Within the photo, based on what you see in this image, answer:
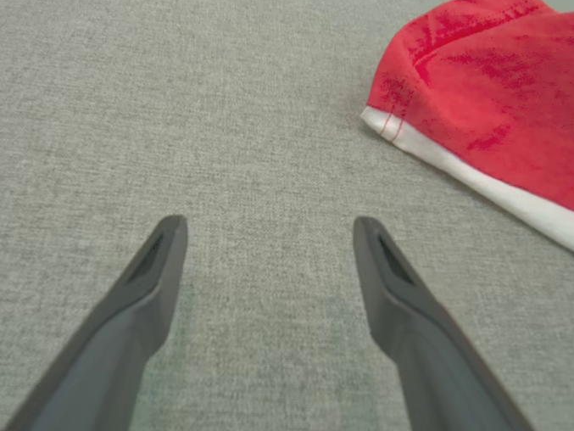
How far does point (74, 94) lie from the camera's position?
0.154m

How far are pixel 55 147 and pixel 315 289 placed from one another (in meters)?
0.101

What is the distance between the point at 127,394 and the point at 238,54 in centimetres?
16.1

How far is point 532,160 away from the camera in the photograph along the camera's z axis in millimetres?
163

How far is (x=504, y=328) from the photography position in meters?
0.137

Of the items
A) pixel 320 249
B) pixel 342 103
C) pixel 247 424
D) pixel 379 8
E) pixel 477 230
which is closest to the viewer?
pixel 247 424

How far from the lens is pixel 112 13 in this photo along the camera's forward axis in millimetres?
193

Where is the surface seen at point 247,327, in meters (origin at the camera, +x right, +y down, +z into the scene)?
(-0.011, 0.032, 0.118)

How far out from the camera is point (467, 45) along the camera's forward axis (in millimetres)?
170

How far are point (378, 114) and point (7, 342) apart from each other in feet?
0.489

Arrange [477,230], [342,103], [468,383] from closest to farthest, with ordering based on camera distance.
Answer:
1. [468,383]
2. [477,230]
3. [342,103]

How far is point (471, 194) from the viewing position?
16.8 centimetres

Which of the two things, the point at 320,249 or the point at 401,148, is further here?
the point at 401,148

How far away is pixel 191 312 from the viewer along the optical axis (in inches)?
4.58

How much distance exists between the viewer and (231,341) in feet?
0.377

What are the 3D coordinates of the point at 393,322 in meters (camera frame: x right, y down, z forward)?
(0.020, 0.020, 0.081)

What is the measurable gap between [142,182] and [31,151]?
0.130ft

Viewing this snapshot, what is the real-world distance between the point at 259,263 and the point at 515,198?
0.104 meters

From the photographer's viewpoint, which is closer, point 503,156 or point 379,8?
point 503,156

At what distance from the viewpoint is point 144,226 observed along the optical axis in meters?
0.128

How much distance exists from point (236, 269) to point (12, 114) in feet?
0.332

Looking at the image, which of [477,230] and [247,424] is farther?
[477,230]

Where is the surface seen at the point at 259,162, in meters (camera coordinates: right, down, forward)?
(-0.010, -0.020, 0.154)
